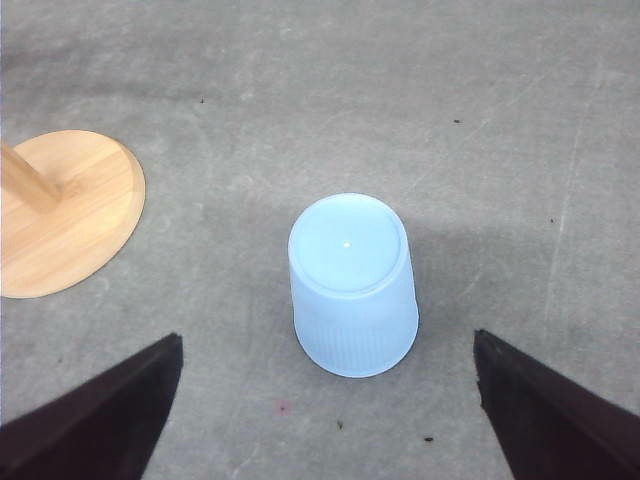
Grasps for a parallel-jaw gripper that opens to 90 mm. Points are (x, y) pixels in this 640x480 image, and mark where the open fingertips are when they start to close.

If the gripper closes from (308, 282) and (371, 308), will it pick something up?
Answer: No

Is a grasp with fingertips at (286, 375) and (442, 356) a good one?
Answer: No

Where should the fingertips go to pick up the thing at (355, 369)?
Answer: [[276, 286], [428, 279]]

